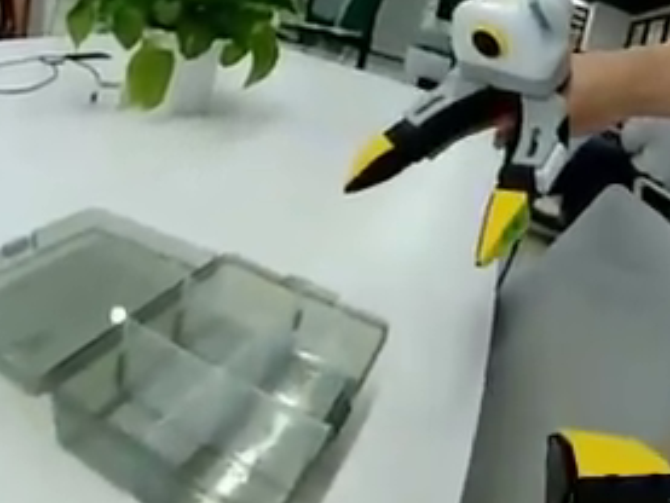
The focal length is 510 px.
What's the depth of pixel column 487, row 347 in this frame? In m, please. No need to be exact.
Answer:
About 0.40 m.
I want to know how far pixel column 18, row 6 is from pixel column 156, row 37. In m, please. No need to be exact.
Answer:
Approximately 4.36 m.
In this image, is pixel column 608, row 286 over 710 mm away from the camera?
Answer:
no
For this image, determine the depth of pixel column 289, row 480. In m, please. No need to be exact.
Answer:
Depth: 0.19 m.
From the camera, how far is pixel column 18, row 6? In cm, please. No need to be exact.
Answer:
It's 357 cm away.
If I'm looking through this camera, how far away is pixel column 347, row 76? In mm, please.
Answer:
Roughly 1623 mm from the viewpoint.
